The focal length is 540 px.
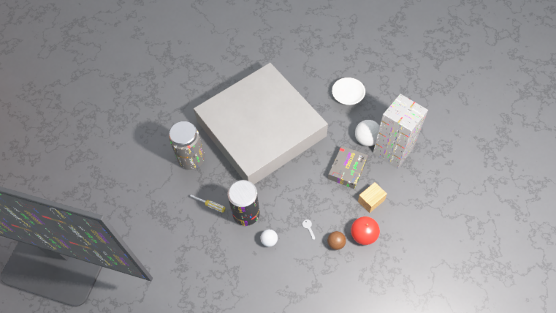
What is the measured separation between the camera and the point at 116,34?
5.236 ft

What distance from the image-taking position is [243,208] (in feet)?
3.910

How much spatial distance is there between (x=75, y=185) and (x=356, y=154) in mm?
712

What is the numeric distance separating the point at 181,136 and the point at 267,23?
0.521 m

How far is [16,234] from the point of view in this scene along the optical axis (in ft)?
3.634

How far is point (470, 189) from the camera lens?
1.321 meters

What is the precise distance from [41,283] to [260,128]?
2.061ft

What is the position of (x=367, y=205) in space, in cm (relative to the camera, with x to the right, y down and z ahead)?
(21.3, 11.5, 127.5)

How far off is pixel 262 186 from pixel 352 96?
360 mm

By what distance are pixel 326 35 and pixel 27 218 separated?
972 millimetres

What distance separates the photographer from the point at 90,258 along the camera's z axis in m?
1.095

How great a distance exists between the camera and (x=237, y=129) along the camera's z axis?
135.0 centimetres

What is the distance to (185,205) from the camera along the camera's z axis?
4.327 feet

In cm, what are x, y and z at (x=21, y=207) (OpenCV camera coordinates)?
(-43.3, 8.6, 90.1)

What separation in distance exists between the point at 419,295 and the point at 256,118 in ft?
1.877

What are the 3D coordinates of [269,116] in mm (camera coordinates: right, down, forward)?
(-21, -101, 1366)

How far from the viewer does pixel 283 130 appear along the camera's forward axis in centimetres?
134.5

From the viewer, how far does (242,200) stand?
1.188 meters
